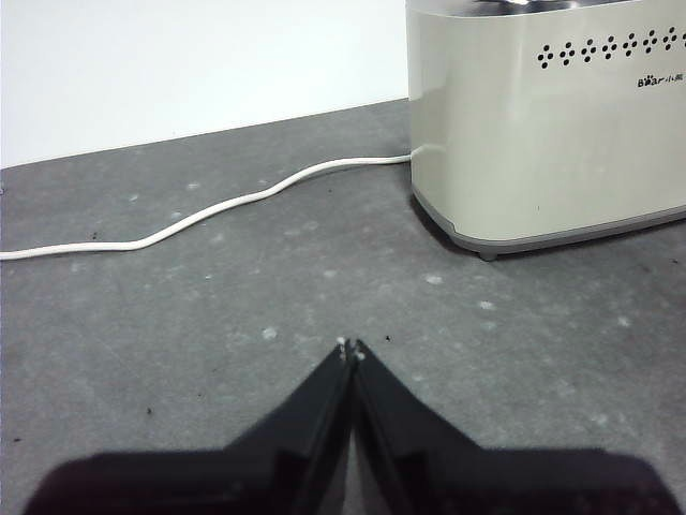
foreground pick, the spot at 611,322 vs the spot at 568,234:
the spot at 611,322
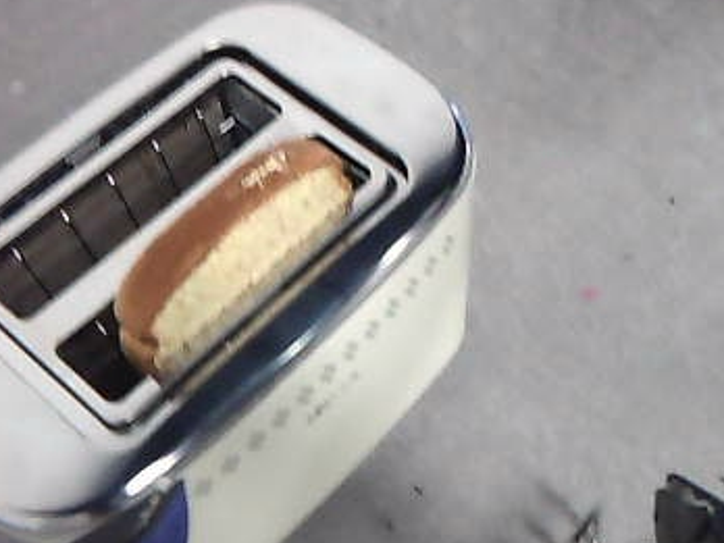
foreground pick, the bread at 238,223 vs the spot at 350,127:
the bread at 238,223
